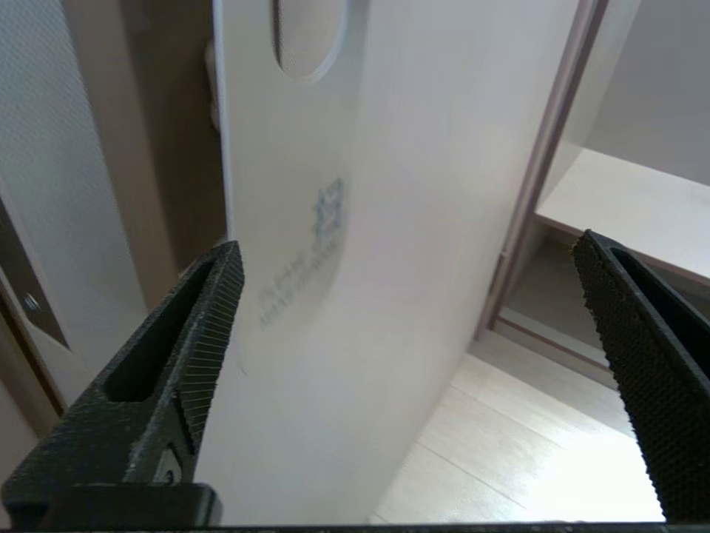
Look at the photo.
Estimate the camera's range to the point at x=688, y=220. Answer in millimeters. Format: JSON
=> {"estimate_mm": 1143}
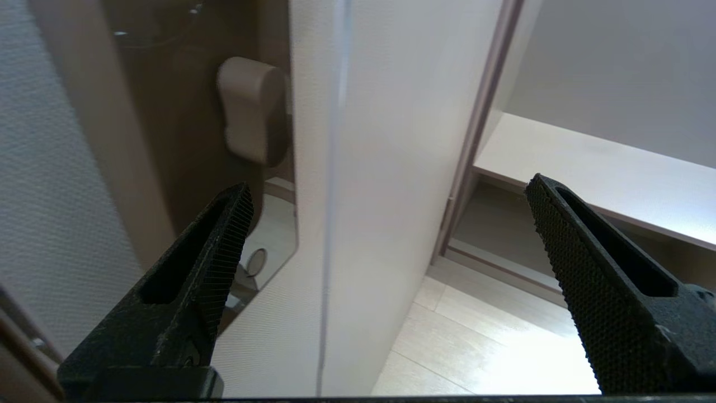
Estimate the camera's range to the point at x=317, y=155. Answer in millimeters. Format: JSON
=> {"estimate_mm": 255}
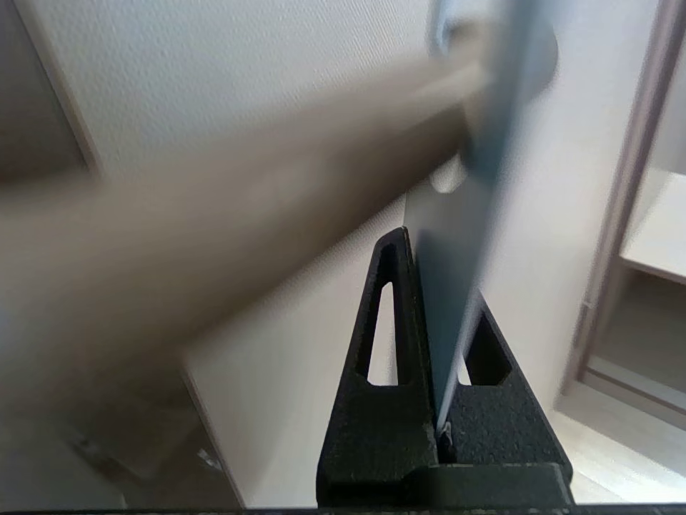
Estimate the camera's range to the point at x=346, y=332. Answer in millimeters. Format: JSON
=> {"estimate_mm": 254}
